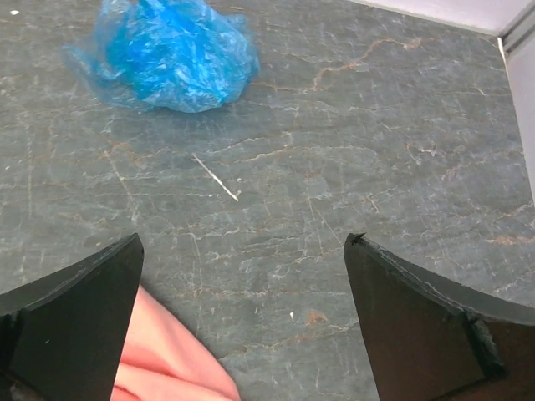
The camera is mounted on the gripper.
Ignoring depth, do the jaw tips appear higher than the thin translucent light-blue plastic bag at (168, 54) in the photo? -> No.
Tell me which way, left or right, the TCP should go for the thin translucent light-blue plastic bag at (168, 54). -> Left, as far as I can tell.
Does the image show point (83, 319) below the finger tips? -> Yes.
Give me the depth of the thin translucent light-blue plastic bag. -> That's 312 mm.
